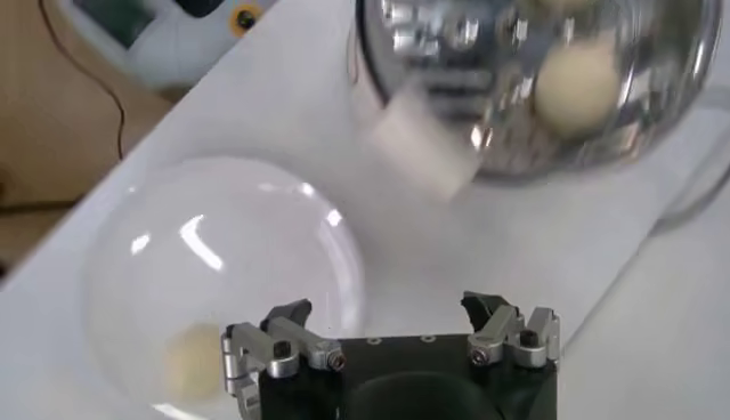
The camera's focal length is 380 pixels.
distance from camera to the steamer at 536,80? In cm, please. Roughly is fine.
35 centimeters
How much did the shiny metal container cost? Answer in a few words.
Can't tell from the photo.
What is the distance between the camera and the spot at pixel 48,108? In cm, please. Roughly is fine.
106 centimeters
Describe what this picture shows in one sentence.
A black and silver robot gripper is above a white table holding a shiny metal pot and a round white dish, each with pale, rounded items in it.
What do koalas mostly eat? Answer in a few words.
Eucalyptus leaves.
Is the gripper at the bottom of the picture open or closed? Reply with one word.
Open
